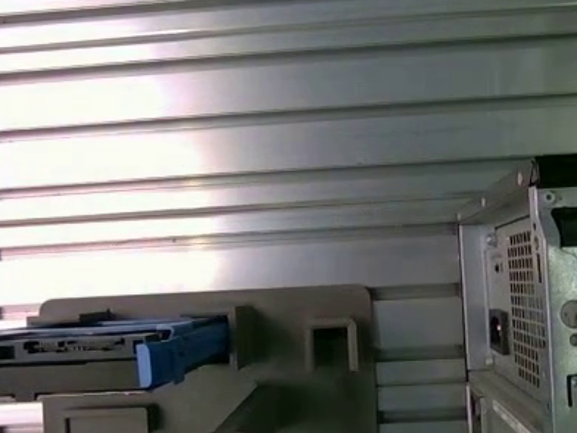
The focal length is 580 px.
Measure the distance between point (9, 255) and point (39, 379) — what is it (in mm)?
201

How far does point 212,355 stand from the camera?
0.311m

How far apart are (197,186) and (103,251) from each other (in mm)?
77

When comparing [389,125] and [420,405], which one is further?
[389,125]

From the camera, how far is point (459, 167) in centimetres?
37.4

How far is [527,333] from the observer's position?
267mm

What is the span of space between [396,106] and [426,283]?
4.60 inches

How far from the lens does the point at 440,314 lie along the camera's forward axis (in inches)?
14.36

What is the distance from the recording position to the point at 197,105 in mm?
400

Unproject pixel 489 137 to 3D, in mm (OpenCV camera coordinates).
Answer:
(130, -51, 374)

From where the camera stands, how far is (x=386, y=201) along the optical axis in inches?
14.88

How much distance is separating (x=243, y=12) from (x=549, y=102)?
0.690 feet

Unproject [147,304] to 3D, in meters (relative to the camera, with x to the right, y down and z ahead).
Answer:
(-0.092, 0.058, 0.385)

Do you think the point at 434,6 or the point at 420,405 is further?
the point at 434,6

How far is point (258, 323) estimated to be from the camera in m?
0.373

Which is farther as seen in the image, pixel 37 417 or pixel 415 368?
pixel 37 417

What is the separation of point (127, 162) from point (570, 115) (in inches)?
11.54

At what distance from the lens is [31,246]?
40.6cm

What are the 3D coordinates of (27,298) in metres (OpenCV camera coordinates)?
(-0.176, 0.056, 0.401)

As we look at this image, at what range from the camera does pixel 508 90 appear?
376mm

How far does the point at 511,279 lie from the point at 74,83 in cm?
31.2
